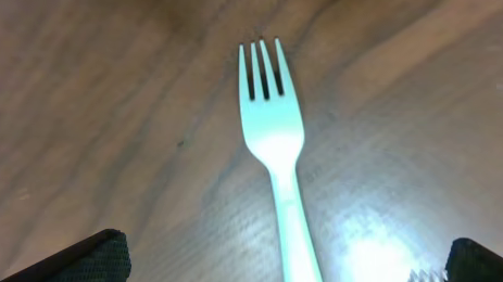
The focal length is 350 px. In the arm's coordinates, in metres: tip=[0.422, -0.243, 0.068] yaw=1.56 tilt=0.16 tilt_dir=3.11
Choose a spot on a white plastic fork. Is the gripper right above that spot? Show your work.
White plastic fork: pixel (272, 119)
Going straight down, the gripper lands at: (284, 168)
Offset right in the image: about -0.005 m
Offset up in the image: about 0.024 m
Image right, in the arm's axes = (cos(yaw), sin(yaw)) = (cos(1.56), sin(1.56)) = (0.011, 1.000)
Image up, in the arm's axes = (-sin(yaw), cos(yaw)) = (-1.000, 0.011)
Move = offset right * image right + offset up * image up = -0.005 * (0.011, 1.000) + 0.024 * (-1.000, 0.011) = (-0.024, -0.005) m
Target = tip + move = (0.422, -0.243) + (-0.024, -0.005) = (0.398, -0.248) m
Distance to move = sqrt((-0.024)^2 + (-0.005)^2) = 0.025 m
Lined up (within 0.02 m)? 0.025 >= 0.02, so no
